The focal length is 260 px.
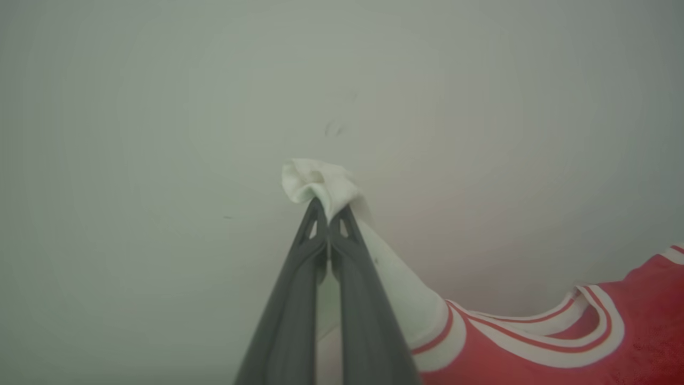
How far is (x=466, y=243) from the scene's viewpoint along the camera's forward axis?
0.31 metres

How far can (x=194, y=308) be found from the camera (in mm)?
319

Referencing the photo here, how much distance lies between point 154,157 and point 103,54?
9.8cm

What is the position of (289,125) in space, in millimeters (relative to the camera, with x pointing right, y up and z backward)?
(-48, 57, -251)

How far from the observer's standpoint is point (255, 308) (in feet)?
1.06

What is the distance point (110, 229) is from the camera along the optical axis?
279 millimetres

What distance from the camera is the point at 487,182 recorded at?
0.28 m

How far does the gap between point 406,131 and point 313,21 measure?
5.17 inches

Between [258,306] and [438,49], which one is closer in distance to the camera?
[438,49]

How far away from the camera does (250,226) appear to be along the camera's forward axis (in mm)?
284

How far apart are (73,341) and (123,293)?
0.441ft

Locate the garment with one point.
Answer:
(641, 332)

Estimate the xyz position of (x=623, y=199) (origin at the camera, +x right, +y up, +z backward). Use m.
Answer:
(0.344, -0.017, -0.300)

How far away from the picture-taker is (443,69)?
243 mm

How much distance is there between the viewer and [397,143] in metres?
0.26

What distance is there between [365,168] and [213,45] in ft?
0.58

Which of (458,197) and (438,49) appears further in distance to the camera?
(458,197)

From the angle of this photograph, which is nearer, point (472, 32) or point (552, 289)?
point (472, 32)
